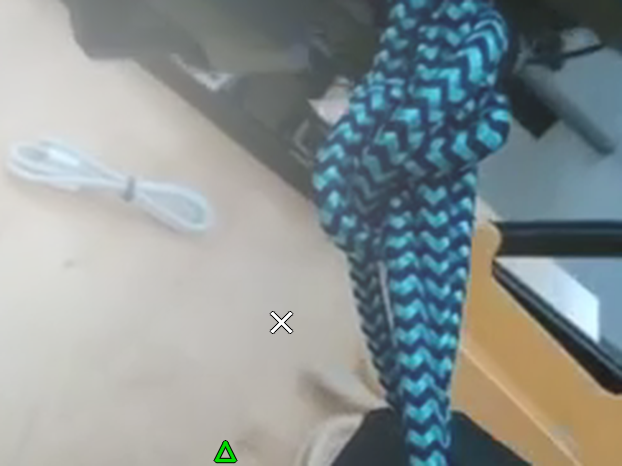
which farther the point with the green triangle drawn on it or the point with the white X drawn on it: the point with the white X drawn on it
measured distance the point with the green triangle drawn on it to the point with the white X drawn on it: 10.6 centimeters
